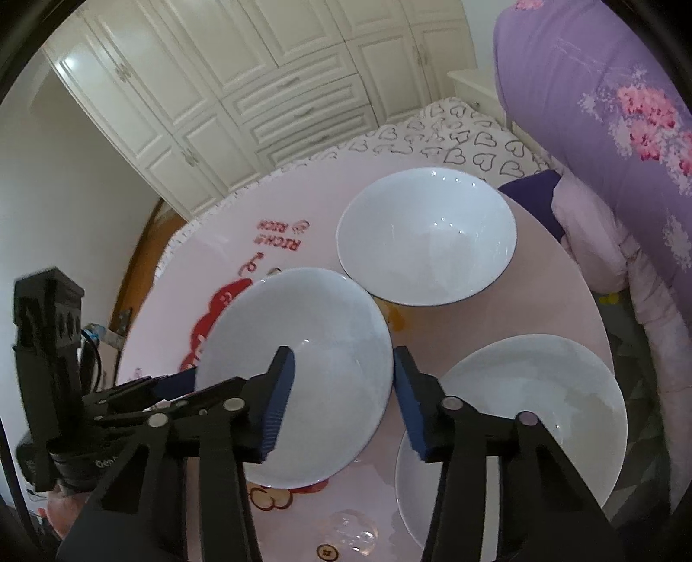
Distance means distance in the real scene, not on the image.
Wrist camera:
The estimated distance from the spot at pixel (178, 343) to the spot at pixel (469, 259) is thirty-one centimetres.
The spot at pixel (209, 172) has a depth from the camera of one hundred sixty centimetres.
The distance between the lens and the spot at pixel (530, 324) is fifteen centimetres.
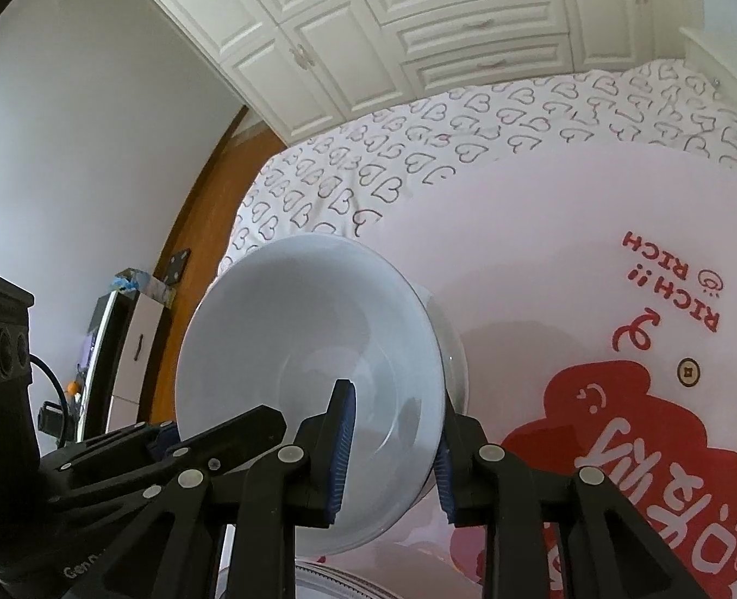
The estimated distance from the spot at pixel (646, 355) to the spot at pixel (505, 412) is nine centimetres.
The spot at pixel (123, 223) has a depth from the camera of one hundred eighty-four centimetres.
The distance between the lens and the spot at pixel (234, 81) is one hundred forty-one centimetres.
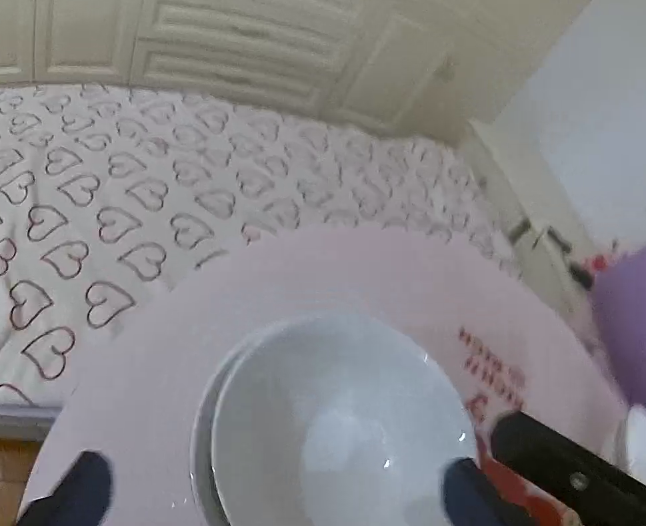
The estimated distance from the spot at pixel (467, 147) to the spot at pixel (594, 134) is fifty-eight centimetres.
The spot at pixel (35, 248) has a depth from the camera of sixty-nine centimetres.
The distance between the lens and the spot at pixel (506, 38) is one hundred forty-six centimetres.
